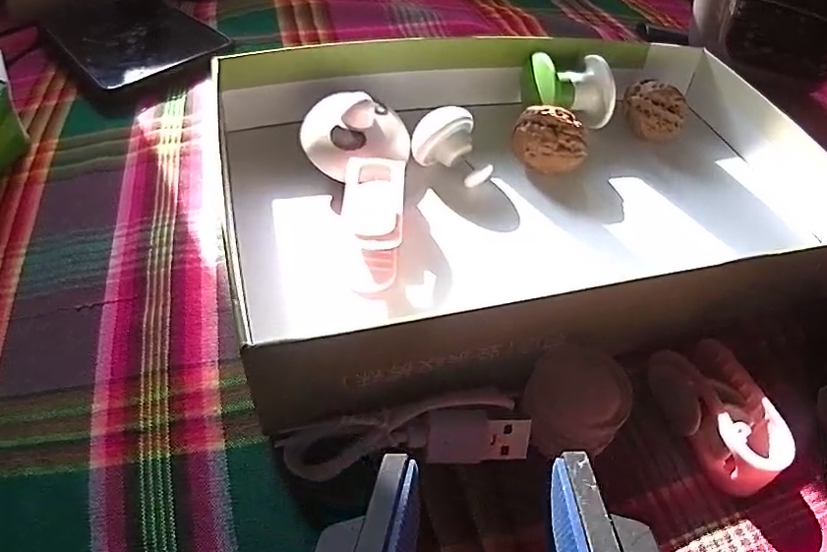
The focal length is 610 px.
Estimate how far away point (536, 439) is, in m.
0.152
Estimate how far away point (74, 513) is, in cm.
12.2
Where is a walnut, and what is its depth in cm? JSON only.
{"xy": [576, 400], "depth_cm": 15.1}
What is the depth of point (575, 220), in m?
0.220
